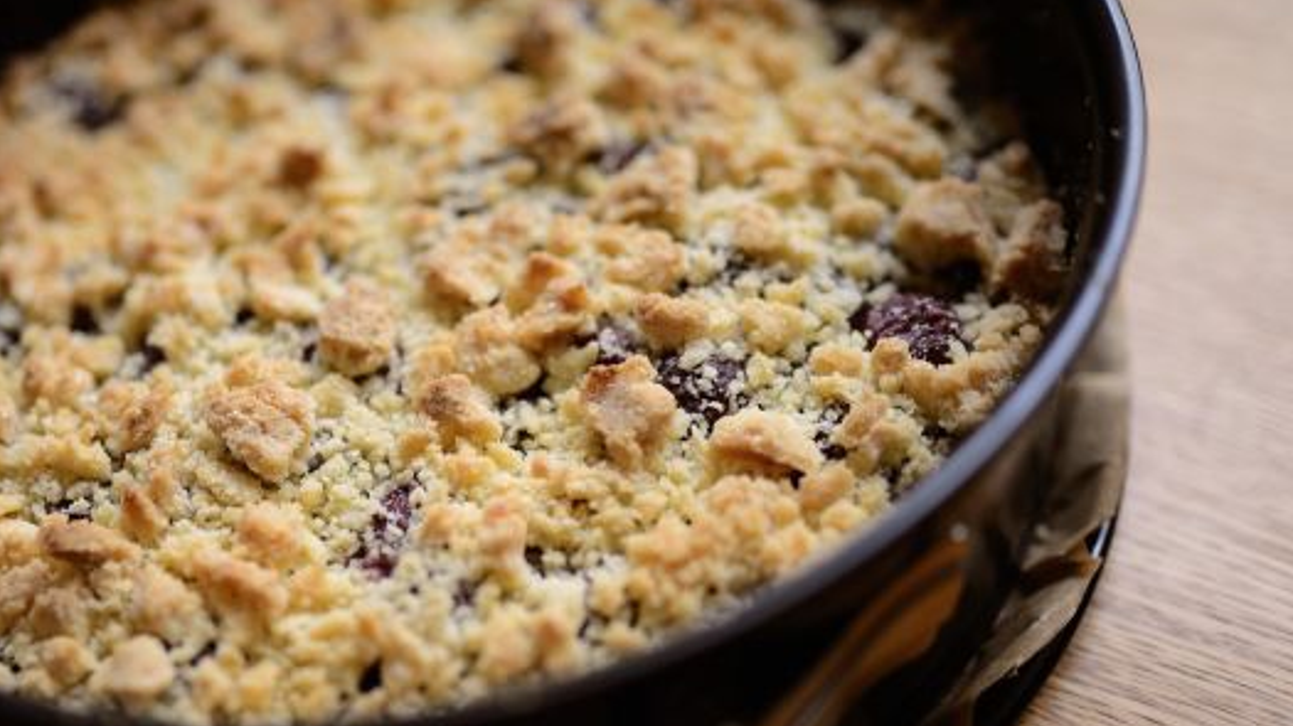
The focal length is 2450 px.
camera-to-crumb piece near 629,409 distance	47.6 cm.
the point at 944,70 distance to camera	54.4 cm.
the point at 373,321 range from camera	50.9 cm.
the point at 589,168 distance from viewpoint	54.1 cm.
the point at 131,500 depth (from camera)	47.9 cm.
